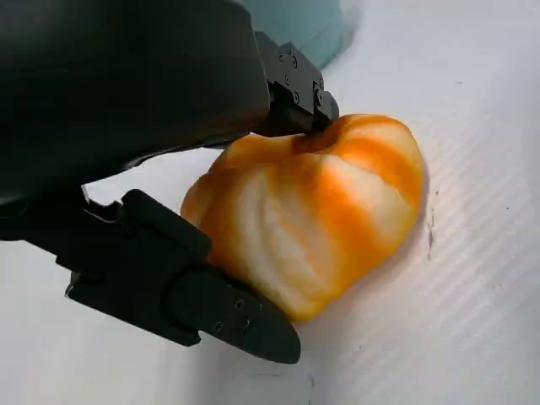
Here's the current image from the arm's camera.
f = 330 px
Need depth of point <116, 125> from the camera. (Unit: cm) 6.0 cm or so.
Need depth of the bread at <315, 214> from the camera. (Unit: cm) 10.9 cm or so.
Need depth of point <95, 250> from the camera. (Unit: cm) 7.6 cm or so.
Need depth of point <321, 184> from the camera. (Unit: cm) 10.9 cm or so.
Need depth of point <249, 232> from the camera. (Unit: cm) 10.6 cm or so.
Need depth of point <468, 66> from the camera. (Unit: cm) 15.7 cm or so.
